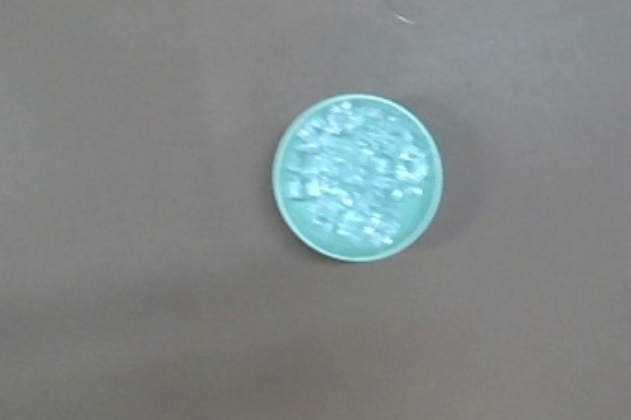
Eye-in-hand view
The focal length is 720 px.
For my lab report, what is the width of the ice seen at (x=357, y=179)? No need to be exact.
around 11cm
What is the depth value of the ice seen at (x=357, y=179)? No need to be exact.
around 60cm
